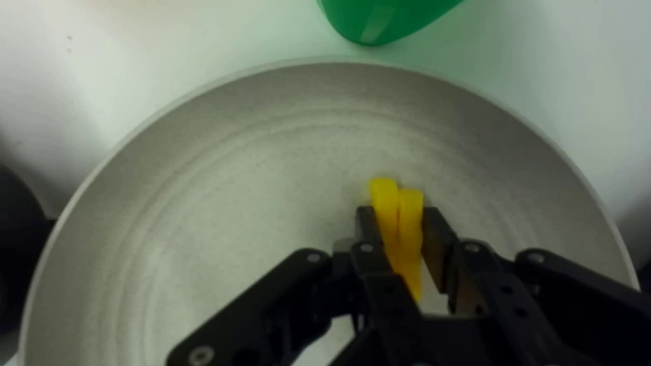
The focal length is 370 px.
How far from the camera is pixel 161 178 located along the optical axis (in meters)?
0.155

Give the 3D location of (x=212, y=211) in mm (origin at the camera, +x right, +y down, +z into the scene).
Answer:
(-51, 13, 167)

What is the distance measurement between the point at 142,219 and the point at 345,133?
9.5cm

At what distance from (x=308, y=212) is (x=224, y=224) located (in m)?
0.038

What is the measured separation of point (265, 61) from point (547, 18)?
136mm

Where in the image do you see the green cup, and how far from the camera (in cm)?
(379,20), 13.0 cm

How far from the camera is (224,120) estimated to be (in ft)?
0.492

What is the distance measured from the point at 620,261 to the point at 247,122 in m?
0.159

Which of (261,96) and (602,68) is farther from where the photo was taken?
(602,68)

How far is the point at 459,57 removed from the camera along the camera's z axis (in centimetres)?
17.7

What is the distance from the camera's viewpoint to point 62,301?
15.1 cm

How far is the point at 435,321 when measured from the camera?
0.094 metres

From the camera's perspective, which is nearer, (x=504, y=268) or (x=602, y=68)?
(x=504, y=268)

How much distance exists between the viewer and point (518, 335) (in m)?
0.080

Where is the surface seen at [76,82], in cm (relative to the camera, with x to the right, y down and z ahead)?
(-11.6, -4.7, 17.2)

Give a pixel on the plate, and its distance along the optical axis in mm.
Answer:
(243,177), 167 mm

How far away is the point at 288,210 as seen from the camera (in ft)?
0.554

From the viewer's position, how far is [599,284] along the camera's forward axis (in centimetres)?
10.6

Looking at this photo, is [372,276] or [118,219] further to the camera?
[118,219]
